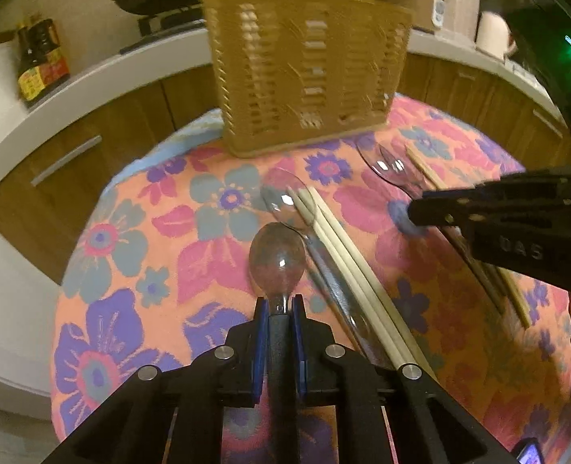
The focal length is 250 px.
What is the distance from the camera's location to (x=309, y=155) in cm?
21.7

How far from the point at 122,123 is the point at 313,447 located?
0.399 metres

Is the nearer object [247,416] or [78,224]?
[247,416]

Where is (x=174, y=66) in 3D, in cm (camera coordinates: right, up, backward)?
(-13.9, 21.2, -24.0)

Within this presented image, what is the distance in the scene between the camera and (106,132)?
0.857 ft

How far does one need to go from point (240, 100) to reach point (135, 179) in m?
0.124

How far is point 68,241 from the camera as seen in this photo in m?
0.334

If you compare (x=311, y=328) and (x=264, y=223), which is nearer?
(x=311, y=328)

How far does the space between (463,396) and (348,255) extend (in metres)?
0.122

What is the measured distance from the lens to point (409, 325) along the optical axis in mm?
126

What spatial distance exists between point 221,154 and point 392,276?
0.179 metres

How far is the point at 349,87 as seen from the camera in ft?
0.633

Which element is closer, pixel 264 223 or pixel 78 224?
pixel 264 223

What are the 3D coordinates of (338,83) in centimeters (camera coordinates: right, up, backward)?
(4.6, 13.0, -18.5)

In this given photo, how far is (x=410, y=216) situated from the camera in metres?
0.155

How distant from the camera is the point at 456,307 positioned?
0.425ft

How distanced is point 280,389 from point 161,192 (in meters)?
0.175

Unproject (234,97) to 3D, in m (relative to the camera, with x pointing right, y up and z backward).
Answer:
(-0.039, 0.104, -0.169)

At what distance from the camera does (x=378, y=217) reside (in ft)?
0.569

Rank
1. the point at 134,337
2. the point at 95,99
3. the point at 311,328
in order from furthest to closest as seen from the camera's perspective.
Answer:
the point at 95,99 > the point at 134,337 > the point at 311,328

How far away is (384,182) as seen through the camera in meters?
0.196

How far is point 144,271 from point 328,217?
0.132m

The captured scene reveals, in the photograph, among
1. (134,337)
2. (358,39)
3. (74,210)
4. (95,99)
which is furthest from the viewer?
(74,210)
